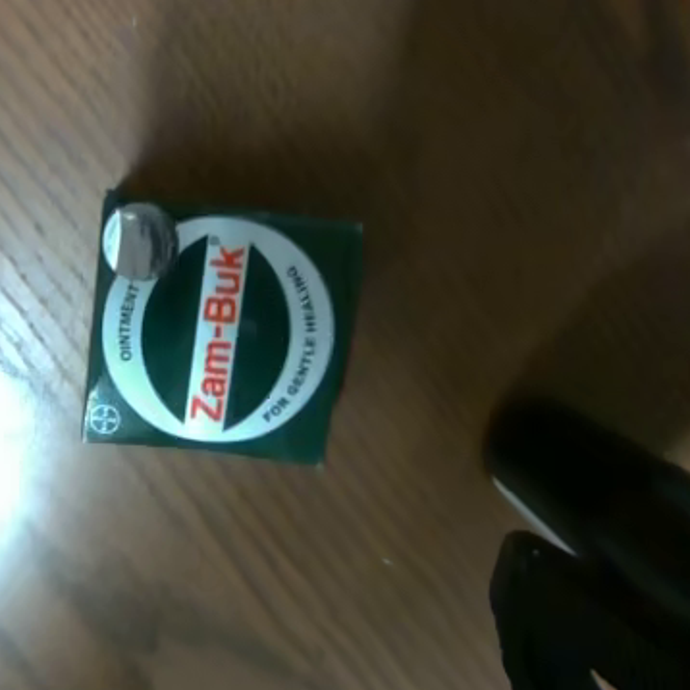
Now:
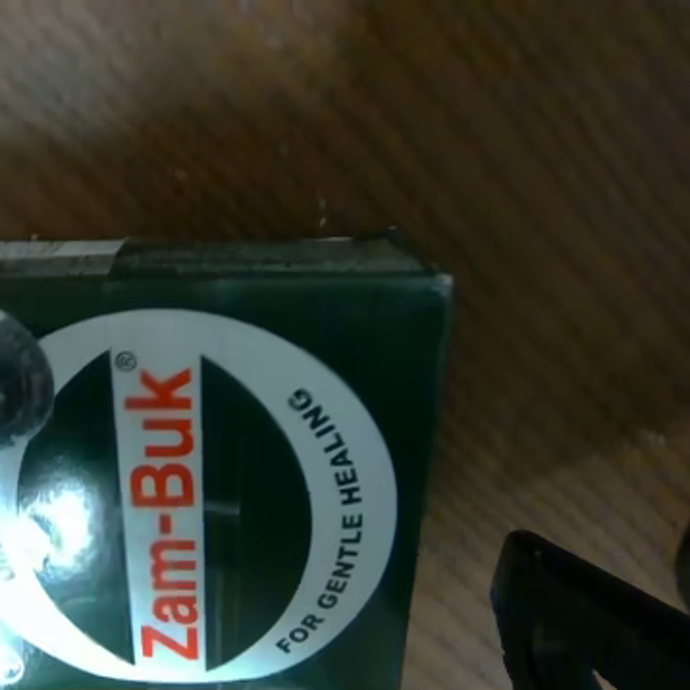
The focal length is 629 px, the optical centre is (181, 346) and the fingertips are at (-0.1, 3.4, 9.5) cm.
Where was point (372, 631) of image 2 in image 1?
[314, 413]
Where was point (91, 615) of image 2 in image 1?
[167, 386]
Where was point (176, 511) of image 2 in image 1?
[224, 325]
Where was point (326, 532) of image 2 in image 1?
[296, 347]
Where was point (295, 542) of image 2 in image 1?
[280, 350]
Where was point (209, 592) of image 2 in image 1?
[232, 377]
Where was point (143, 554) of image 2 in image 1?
[203, 349]
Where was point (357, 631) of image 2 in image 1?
[306, 412]
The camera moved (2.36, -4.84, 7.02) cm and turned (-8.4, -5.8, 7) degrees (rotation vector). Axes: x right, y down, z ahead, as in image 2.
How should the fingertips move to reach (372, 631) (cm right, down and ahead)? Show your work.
Match in image 1: (314, 413)
Lens distortion: small
With the camera's turn undone = (314, 413) rotated by (8.4, 5.8, -7) degrees = (383, 300)
Parallax in y = 300 - 631 = -331 px
Pixels from centre = 300 - 346 = -46 px
Depth = (focal length * move down - pixels from centre * move ahead) / parallax = (629 * (-4.84) - (-46) * 7.02) / (-331) = (-3044.36 - (-322.92)) / (-331) = -2721.44 / (-331) = 8.2 cm
Right of the camera = (x - centre x) * depth / focal length = (372 - 181) * 8.2 / 629 = 2.5 cm
Down from the camera = (y - centre y) * depth / focal length = (631 - 346) * 8.2 / 629 = 3.7 cm
Offset = (right, down, depth) - fingertips = (2.5, 3.7, 8.2) - (-0.1, 3.4, 9.5) = (2.6, 0.3, -1.3) cm
If I closed now, would that point be between the fingertips? maybe
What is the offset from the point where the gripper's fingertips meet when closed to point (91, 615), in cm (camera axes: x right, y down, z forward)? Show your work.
Match in image 1: (167, 386)
Lens distortion: small
With the camera's turn undone = (167, 386) rotated by (8.4, 5.8, -7) degrees = (230, 291)
Parallax in y = 291 - 615 = -324 px
Pixels from centre = 291 - 346 = -55 px
Depth = (focal length * move down - pixels from centre * move ahead) / parallax = (629 * (-4.84) - (-55) * 7.02) / (-324) = (-3044.36 - (-386.1)) / (-324) = -2658.26 / (-324) = 8.2 cm
Right of the camera = (x - centre x) * depth / focal length = (91 - 181) * 8.2 / 629 = -1.2 cm
Down from the camera = (y - centre y) * depth / focal length = (615 - 346) * 8.2 / 629 = 3.5 cm
Offset = (right, down, depth) - fingertips = (-1.2, 3.5, 8.2) - (-0.1, 3.4, 9.5) = (-1.1, 0.1, -1.3) cm
If I closed now, would that point be between the fingertips? yes
